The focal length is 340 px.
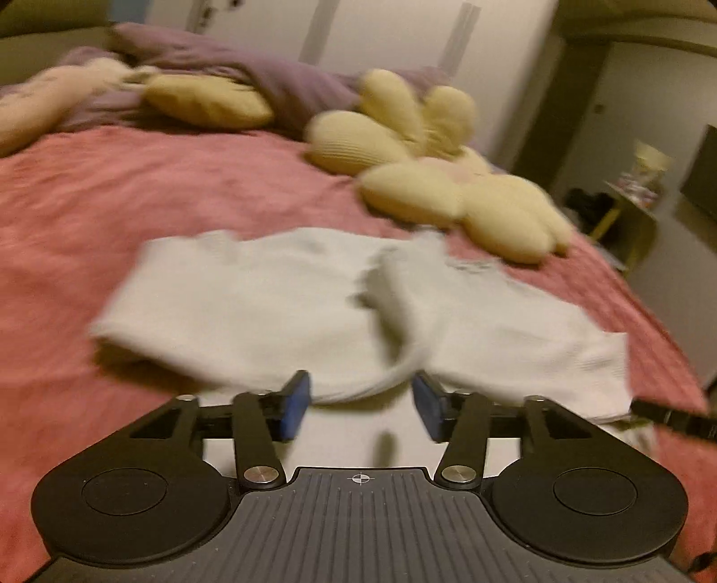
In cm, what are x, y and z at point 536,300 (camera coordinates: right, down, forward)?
(21.2, 0.4, 36.4)

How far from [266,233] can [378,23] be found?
6.391 ft

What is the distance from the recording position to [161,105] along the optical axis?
49.7 cm

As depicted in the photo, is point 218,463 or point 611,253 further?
point 611,253

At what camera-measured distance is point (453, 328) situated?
275 millimetres

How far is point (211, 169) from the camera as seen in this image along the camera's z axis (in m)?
0.418

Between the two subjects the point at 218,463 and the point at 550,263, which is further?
the point at 550,263

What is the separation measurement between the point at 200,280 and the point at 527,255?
1.365 ft

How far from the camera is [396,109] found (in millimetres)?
556

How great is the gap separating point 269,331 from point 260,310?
21mm

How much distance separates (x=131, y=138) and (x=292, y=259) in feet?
1.575

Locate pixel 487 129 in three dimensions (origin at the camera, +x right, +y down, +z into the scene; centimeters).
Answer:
(84.1, -109.5, 189.5)

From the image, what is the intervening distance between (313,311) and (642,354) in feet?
1.553

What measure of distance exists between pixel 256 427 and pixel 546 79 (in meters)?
4.318

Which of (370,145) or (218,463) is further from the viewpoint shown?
(370,145)

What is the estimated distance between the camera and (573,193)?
2.055 metres

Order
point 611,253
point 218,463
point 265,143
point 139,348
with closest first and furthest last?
point 218,463, point 139,348, point 265,143, point 611,253

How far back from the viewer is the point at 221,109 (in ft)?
1.747

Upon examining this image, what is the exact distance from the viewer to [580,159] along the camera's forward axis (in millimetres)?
2407

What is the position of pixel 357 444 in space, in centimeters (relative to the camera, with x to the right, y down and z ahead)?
(-0.1, 7.9, 16.9)

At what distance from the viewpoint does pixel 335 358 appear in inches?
8.39

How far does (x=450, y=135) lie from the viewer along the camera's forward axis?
639mm

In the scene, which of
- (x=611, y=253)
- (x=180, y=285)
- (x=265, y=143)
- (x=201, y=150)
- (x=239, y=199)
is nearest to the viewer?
(x=180, y=285)
